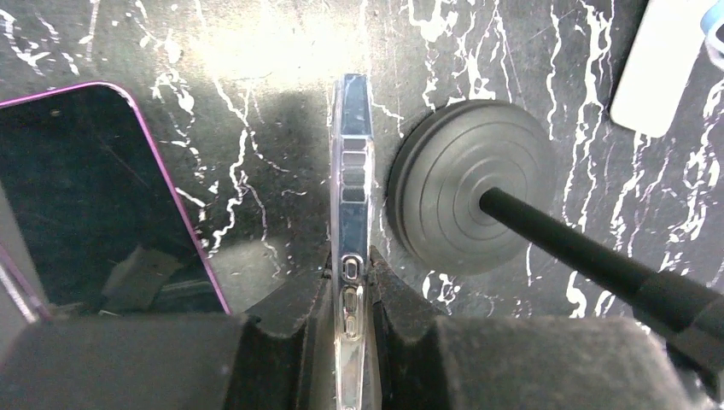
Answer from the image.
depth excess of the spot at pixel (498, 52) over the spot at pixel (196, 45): 59 millimetres.
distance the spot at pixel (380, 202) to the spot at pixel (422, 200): 25 millimetres.
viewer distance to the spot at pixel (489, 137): 214 millimetres.
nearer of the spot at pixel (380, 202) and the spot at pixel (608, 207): The spot at pixel (380, 202).
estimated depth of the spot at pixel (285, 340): 45 millimetres.
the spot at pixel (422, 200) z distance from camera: 212 millimetres.
